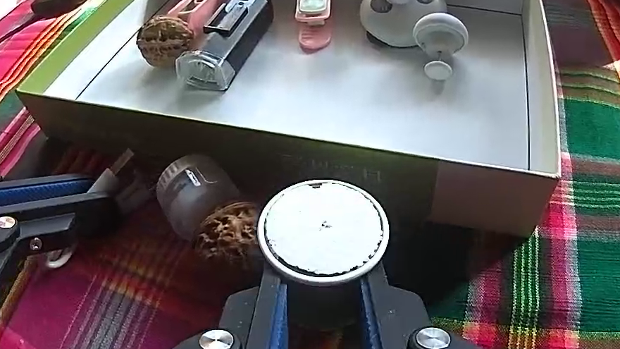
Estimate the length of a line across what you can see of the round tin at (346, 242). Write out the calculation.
Physical size ≈ 3.1 cm
Edges: (277, 273), (388, 224)
Apparent size = √((388 - 277)² + (273 - 224)²) = 121 px
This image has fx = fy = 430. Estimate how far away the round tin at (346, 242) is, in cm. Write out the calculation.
Depth = focal length · physical size / apparent size = 430 · 3.1 / 121 = 11.0 cm
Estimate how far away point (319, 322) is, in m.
0.112
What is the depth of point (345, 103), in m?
0.192
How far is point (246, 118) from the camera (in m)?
0.194
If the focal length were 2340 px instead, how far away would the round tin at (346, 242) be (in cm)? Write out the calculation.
Depth = focal length · physical size / apparent size = 2340 · 3.1 / 121 = 60.0 cm
